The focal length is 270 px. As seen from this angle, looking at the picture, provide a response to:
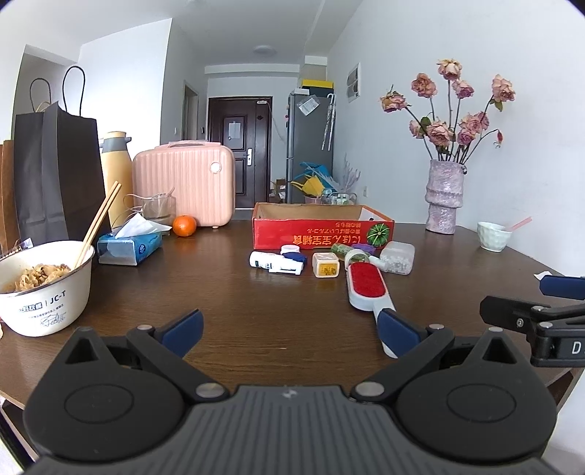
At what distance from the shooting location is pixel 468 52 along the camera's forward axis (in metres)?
0.733

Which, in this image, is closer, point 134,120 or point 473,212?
point 473,212

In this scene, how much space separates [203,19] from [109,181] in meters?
2.933

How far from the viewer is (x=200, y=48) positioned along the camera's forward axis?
10.310ft

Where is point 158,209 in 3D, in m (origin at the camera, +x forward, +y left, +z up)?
(0.679, 0.358, 0.094)

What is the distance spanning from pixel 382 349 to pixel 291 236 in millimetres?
357

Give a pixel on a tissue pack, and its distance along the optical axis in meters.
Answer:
(130, 245), 0.466 meters

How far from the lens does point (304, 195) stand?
3.189 meters

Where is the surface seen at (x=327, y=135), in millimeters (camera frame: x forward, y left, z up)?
(3152, -443, 1322)

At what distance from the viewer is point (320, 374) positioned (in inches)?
9.74

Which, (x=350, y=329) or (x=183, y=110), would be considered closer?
(x=350, y=329)

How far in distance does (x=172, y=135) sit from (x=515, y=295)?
3.480m

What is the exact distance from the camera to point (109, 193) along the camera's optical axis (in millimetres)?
374

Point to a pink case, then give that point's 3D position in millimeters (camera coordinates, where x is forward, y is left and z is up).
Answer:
(185, 181), at (705, 292, 174)

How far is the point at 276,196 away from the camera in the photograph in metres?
4.562

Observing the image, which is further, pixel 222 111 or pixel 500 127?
pixel 222 111

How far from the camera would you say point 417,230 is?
836mm

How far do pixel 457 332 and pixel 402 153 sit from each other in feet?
4.729

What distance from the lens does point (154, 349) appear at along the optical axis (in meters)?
0.075
